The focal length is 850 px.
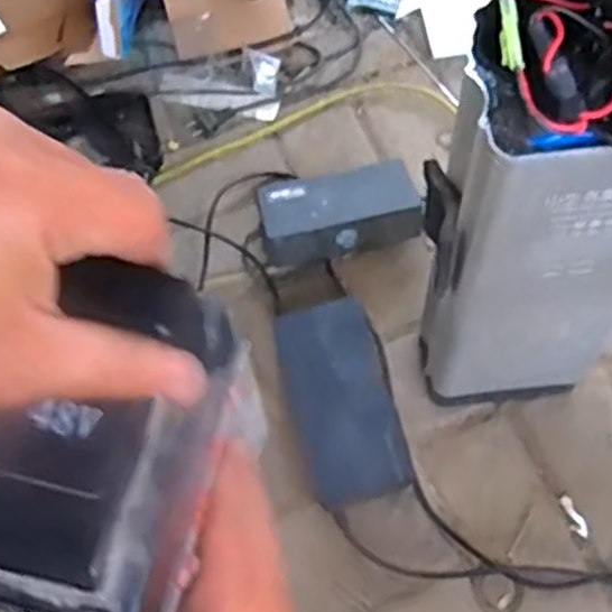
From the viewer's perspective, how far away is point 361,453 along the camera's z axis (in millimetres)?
727

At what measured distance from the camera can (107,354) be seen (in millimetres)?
241

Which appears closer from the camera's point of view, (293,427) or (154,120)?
(293,427)

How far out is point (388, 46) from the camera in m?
0.962

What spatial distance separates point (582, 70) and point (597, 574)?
46.4 cm

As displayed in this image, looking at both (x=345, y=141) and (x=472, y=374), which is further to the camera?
(x=345, y=141)

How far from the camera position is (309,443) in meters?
0.742

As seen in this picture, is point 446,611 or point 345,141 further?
point 345,141

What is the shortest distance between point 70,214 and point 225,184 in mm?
682

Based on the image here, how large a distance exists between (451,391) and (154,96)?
463mm

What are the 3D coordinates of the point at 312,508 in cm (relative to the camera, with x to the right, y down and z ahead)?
(0.6, 16.9, 74.3)

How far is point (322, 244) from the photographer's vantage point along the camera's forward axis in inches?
31.93

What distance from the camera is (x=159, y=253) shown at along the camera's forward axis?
0.807 ft

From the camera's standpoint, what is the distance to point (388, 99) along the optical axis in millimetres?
923

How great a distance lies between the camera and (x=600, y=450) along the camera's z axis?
0.762 m

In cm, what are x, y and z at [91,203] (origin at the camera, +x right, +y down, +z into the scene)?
(-5.4, -2.6, 21.5)

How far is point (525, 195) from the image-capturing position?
46.3 centimetres

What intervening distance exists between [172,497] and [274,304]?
462 millimetres

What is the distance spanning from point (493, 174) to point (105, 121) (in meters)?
0.574

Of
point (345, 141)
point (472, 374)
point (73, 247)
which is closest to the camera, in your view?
point (73, 247)

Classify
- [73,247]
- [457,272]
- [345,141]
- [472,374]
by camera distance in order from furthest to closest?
[345,141]
[472,374]
[457,272]
[73,247]

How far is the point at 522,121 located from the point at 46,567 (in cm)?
31.6

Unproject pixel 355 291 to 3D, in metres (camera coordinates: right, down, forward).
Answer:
(0.050, -0.015, 0.841)
